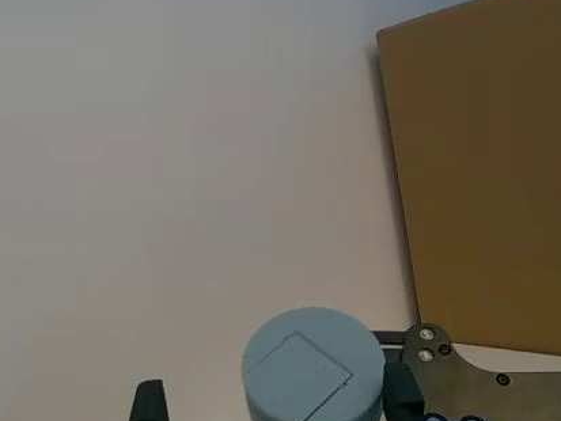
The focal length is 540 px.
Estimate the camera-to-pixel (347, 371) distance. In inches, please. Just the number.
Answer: 7.2
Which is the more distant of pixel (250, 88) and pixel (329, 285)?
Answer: pixel (329, 285)
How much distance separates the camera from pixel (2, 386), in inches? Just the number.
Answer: 16.6
